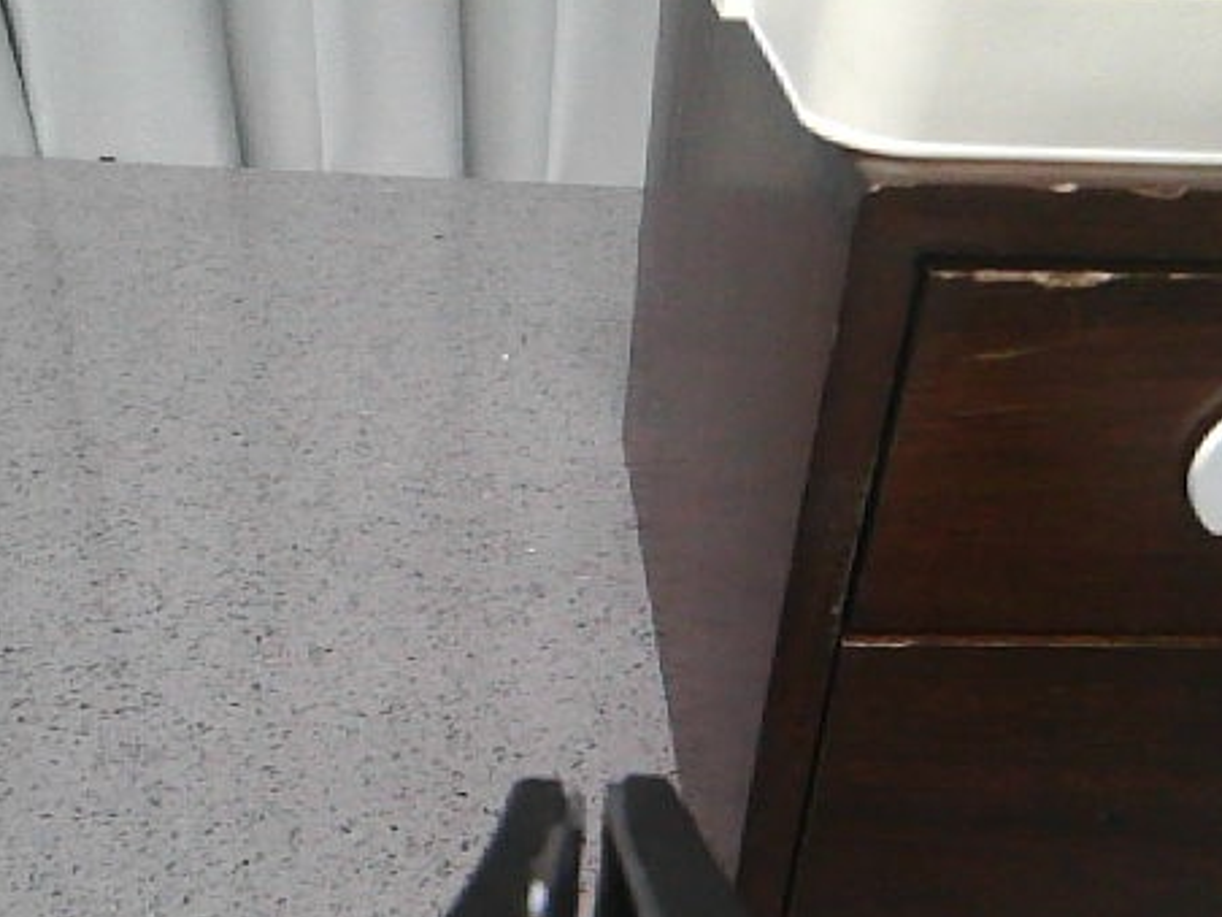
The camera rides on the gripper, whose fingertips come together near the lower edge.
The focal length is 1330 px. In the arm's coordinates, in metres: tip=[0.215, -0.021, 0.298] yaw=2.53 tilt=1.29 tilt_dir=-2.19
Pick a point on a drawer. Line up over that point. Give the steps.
Drawer: pixel (1061, 398)
Spot straight below the gripper: below the image
Gap right in the image ≈ 0.084 m
Gap up in the image ≈ 0.124 m
Image right, in the arm's axes = (cos(yaw), sin(yaw)) = (cos(2.53), sin(2.53)) = (-0.819, 0.574)
Image up, in the arm's axes = (-sin(yaw), cos(yaw)) = (-0.574, -0.819)
Move = gap right × image right + gap up × image up = 0.084 × (-0.819, 0.574) + 0.124 × (-0.574, -0.819) = (-0.140, -0.053) m
New position = tip + move = (0.215, -0.021) + (-0.140, -0.053) = (0.075, -0.074) m
Distance to move = √((-0.140)² + (-0.053)²) = 0.150 m
Lined up before moving (within 0.02 m)? 0.150 ≥ 0.02, so no
